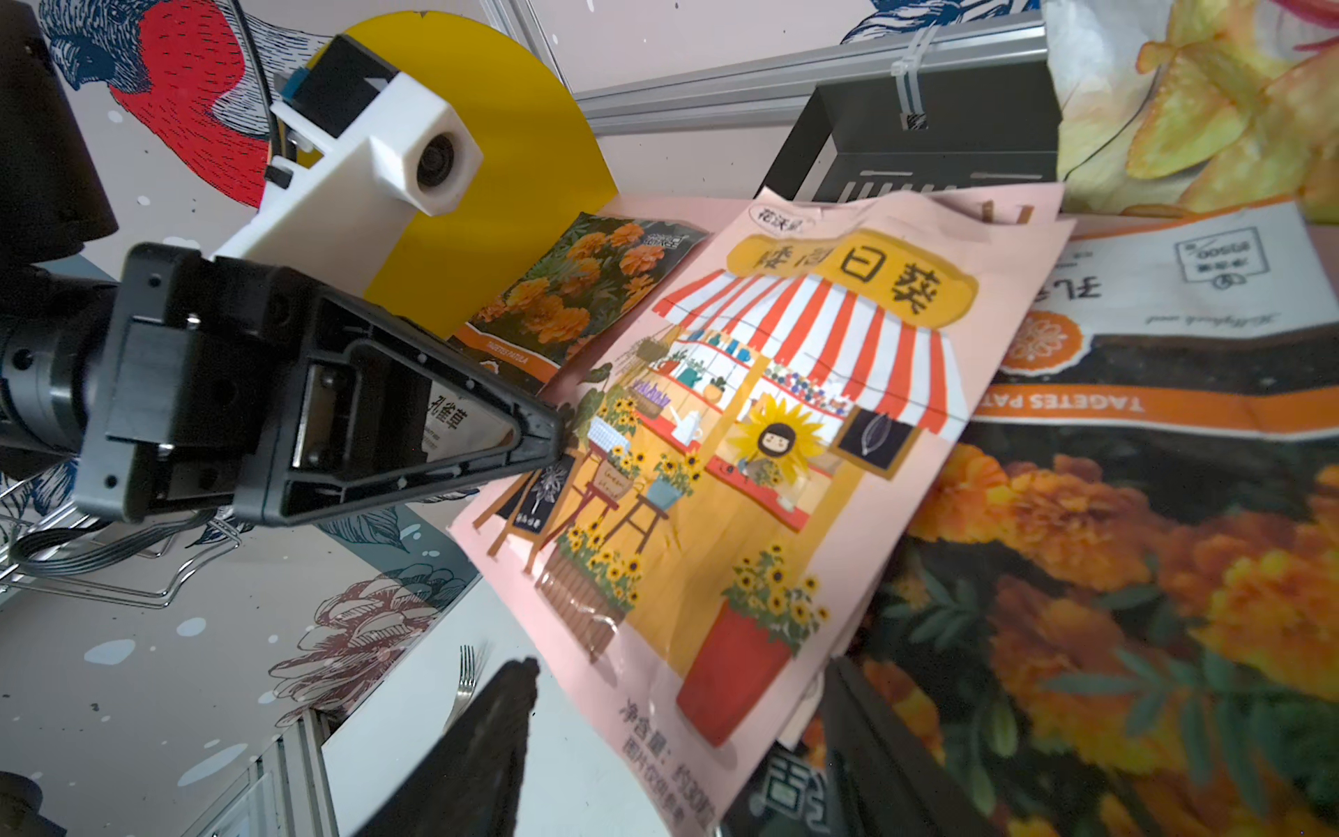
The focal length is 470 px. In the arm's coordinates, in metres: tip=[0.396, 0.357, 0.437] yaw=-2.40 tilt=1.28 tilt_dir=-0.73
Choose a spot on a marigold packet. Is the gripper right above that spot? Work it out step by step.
Marigold packet: pixel (1122, 580)
Going straight down, the gripper lands at: (691, 700)
Gap right in the image ≈ 0.089 m
Gap up in the image ≈ 0.015 m
Image right, in the arm's axes = (cos(yaw), sin(yaw)) = (cos(-2.40), sin(-2.40)) = (-0.737, -0.675)
Image up, in the arm's axes = (-sin(yaw), cos(yaw)) = (0.675, -0.737)
Move = gap right × image right + gap up × image up = 0.089 × (-0.737, -0.675) + 0.015 × (0.675, -0.737) = (-0.055, -0.071) m
Goal = tip + move = (0.396, 0.357) + (-0.055, -0.071) = (0.341, 0.286) m
Distance to move = √((-0.055)² + (-0.071)²) = 0.090 m
Lined up (within 0.02 m)? 0.090 ≥ 0.02, so no
